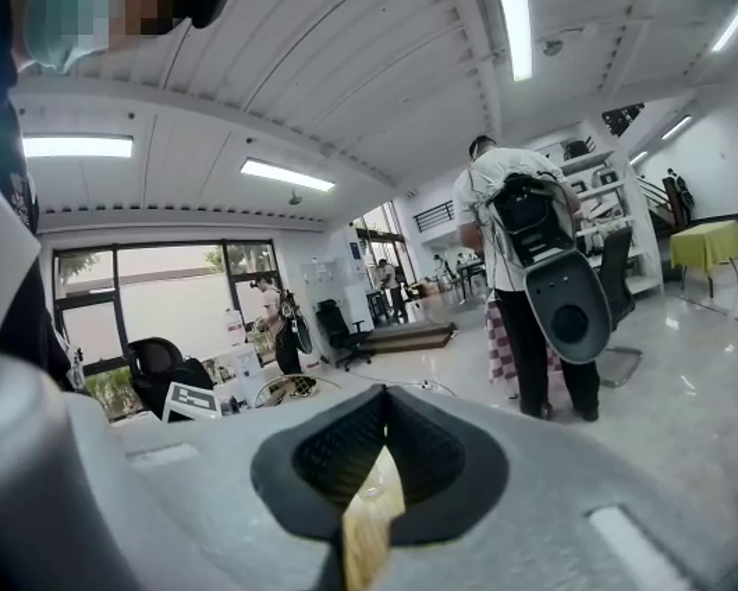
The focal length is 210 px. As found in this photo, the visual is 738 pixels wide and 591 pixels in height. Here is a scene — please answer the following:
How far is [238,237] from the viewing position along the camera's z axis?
345.6 centimetres

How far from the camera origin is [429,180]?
3.397 m

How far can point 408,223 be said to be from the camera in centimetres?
510.1

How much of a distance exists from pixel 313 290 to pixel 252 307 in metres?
1.188

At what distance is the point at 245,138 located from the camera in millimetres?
1782

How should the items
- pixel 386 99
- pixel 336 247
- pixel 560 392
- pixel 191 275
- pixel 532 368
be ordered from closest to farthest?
pixel 532 368, pixel 560 392, pixel 386 99, pixel 191 275, pixel 336 247

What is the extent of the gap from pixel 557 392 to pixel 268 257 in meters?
4.667

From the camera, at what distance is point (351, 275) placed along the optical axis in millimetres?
4629

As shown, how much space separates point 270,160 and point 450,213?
13.505ft

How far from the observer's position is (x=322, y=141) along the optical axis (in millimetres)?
2218

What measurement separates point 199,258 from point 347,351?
10.393 ft

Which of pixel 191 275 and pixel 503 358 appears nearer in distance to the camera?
pixel 503 358

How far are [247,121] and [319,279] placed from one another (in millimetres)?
2768

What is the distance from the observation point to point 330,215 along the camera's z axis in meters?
4.498

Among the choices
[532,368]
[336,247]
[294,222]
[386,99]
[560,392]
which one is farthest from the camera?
[336,247]

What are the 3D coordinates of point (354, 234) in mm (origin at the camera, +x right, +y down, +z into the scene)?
(-365, -1481, 5001)

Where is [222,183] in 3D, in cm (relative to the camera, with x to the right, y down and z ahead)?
(-204.5, -150.7, 235.3)

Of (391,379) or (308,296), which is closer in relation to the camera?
(391,379)

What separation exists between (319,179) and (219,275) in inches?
97.09

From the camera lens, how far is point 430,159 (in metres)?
3.204

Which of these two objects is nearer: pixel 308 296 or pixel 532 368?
pixel 532 368

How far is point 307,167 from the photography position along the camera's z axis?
2.655m

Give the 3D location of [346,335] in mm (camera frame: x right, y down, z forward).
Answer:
(-417, 721, 3779)
